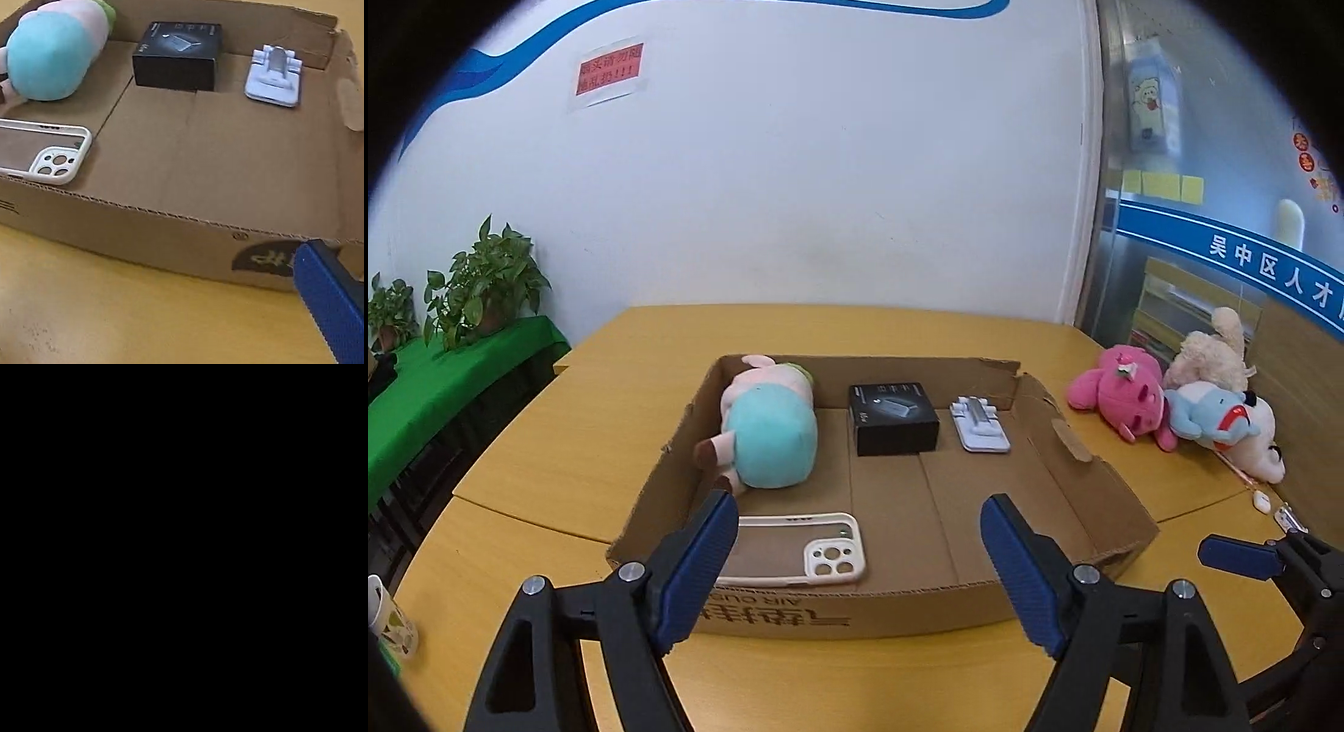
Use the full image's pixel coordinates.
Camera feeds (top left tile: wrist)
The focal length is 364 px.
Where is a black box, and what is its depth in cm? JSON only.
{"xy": [176, 56], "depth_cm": 41.5}
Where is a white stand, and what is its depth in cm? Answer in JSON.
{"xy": [274, 77], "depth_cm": 41.3}
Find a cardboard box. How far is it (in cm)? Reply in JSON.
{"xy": [142, 218], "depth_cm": 22.7}
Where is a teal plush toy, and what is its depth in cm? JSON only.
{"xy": [47, 58], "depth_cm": 37.1}
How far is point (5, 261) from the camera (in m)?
0.29
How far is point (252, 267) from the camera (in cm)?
23.7
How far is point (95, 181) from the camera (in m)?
0.34
